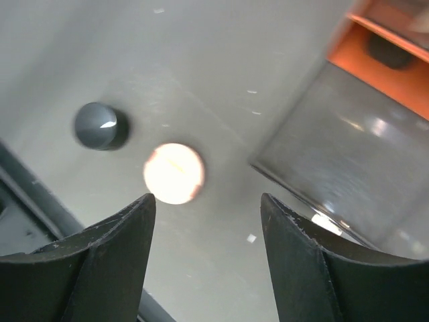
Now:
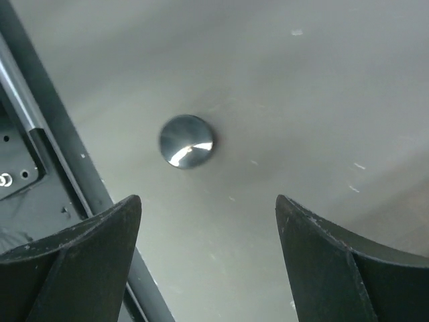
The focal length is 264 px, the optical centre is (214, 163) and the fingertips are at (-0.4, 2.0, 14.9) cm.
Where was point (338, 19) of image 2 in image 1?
out of view
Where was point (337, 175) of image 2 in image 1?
[237, 107]
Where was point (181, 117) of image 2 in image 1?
[89, 105]
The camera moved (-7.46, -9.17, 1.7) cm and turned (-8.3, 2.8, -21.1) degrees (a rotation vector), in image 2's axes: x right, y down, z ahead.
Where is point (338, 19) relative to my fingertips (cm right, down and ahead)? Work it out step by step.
In image 1: out of view, so can't triangulate
Estimated depth ≈ 22.0 cm
Right of the camera ≈ 10.5 cm
Down from the camera ≈ -12.1 cm
From the fingertips = (right, down, depth) - fingertips = (10.5, -12.1, 22.0) - (-0.4, 2.0, 14.9) = (10.9, -14.1, 7.1) cm
Would closing now pinch that exact spot? no
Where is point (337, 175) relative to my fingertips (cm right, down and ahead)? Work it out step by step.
In image 1: (237, 107)
Lens distortion: small
Corrected for the turn = (237, 107) rotated by (8.3, -2.8, 21.1) degrees = (251, 77)
Disparity in y = 77 - 175 = -98 px
Pixels from centre = 77 - 163 = -86 px
Depth = (focal length × move down - pixels from centre × move ahead) / disparity = (264 × (-9.17) - (-86) × 1.7) / (-98) = (-2420.88 - (-146.2)) / (-98) = -2274.68 / (-98) = 23.2 cm
Right of the camera = (x - centre x) × depth / focal length = (337 - 214) × 23.2 / 264 = 10.8 cm
Down from the camera = (y - centre y) × depth / focal length = (175 - 163) × 23.2 / 264 = 1.1 cm
From the fingertips = (right, down, depth) - fingertips = (10.8, 1.1, 23.2) - (-0.4, 2.0, 14.9) = (11.2, -0.9, 8.3) cm
Would closing now pinch that exact spot? no
